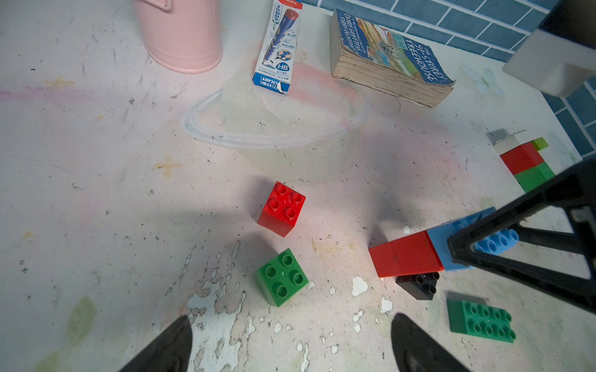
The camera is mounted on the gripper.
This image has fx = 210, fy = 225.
Prompt: So how far away from us is the green square brick at (280, 278) in this picture, in millimetres?
Response: approx. 169mm

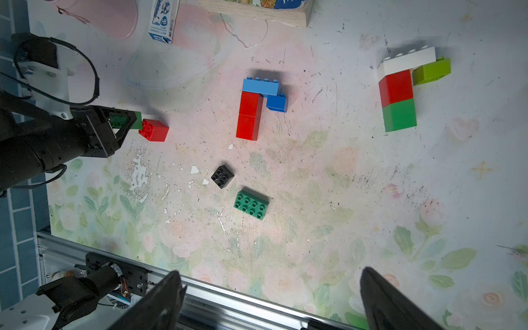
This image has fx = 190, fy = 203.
Prompt: So how far away from us is the wide green brick at (400, 111) in this picture, in millimetres?
Response: approx. 278mm

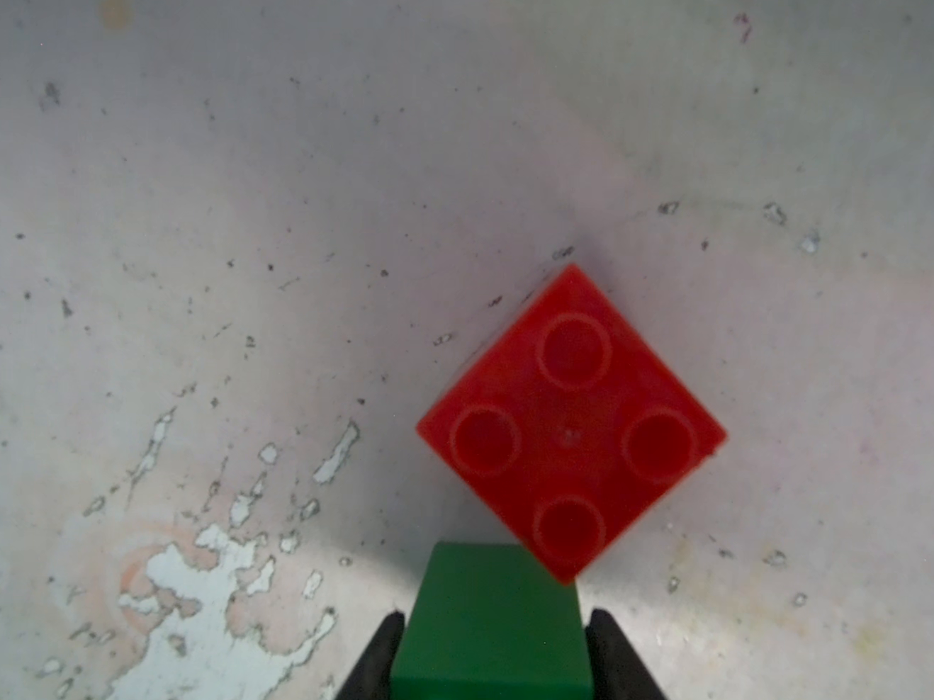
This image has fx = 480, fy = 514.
Prompt: So how far away from us is the green brick in this picture, in millimetres?
Response: approx. 67mm

